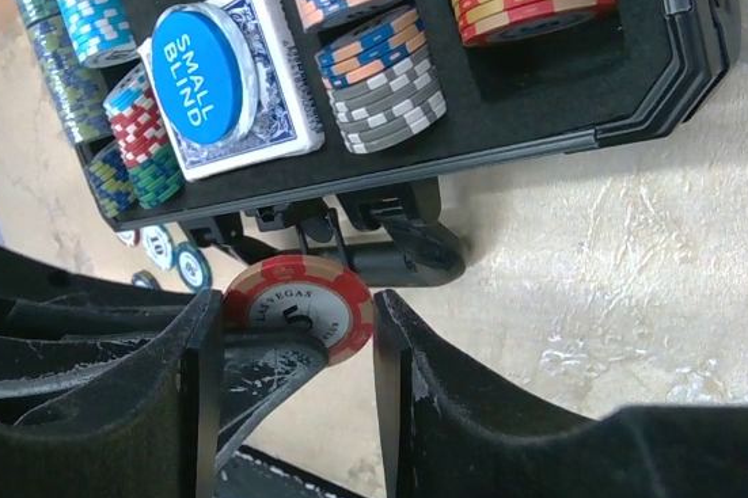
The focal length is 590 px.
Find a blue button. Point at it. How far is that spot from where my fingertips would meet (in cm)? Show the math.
Where the fingertips would meet: pixel (300, 299), depth: about 15.0 cm
Blue button: pixel (193, 59), depth: about 21.7 cm
Ahead = object depth - fingertip depth = 21.7 - 15.0 = 6.7 cm
Right of the fingertips: about -4.0 cm
Down from the fingertips: about -8.2 cm
Total distance = sqrt(ahead^2 + right^2 + down^2) = sqrt(6.7^2 + (-4.0)^2 + (-8.2)^2) = 11.3 cm
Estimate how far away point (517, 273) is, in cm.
24.2
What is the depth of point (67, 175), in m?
0.519
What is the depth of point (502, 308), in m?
0.253
